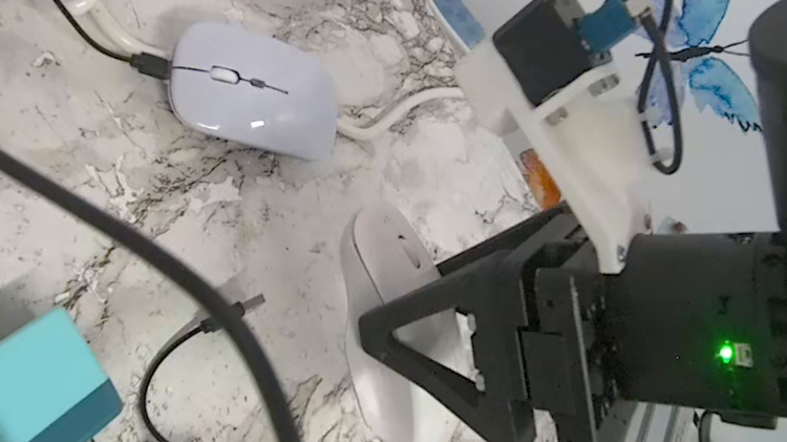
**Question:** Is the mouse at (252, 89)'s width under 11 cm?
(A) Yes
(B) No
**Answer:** A

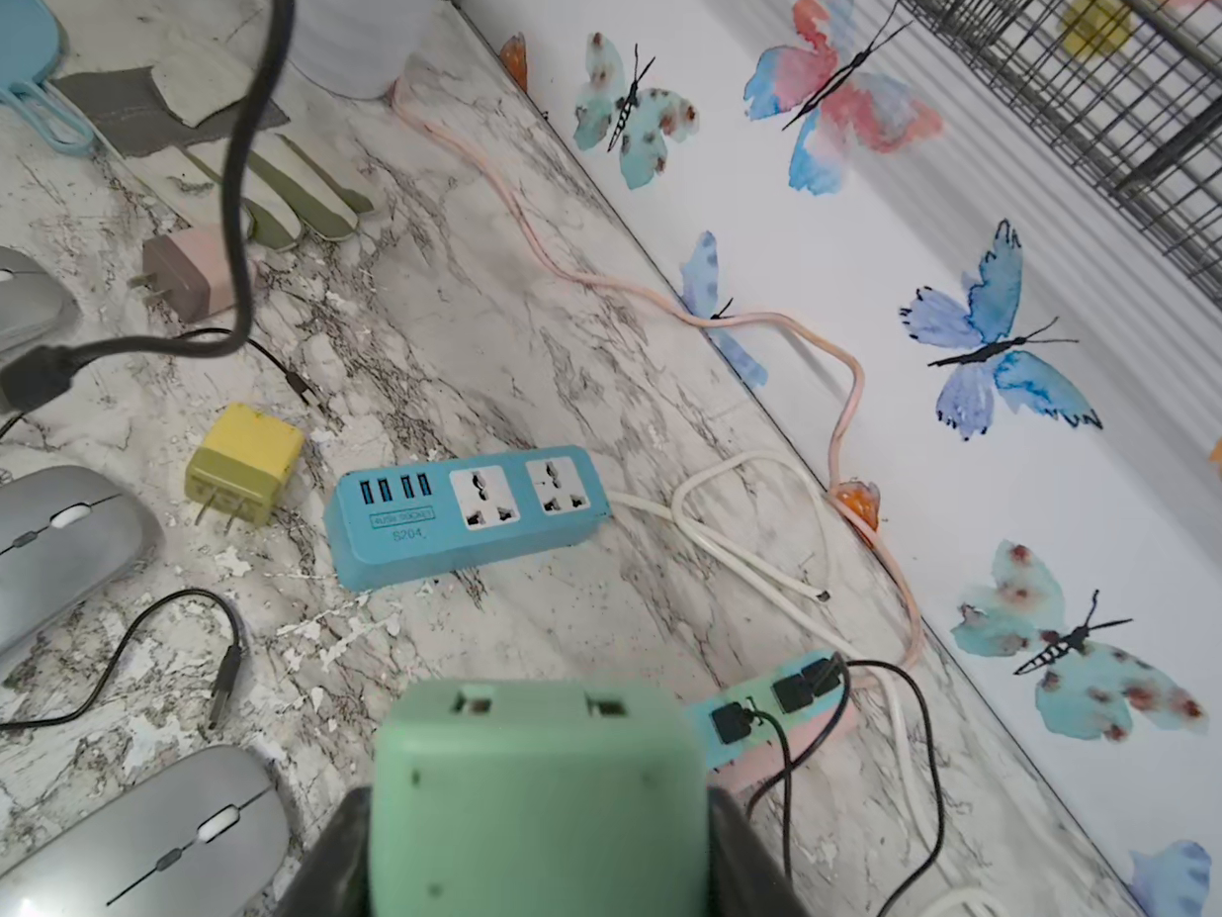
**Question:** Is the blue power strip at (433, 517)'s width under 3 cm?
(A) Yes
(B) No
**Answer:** B

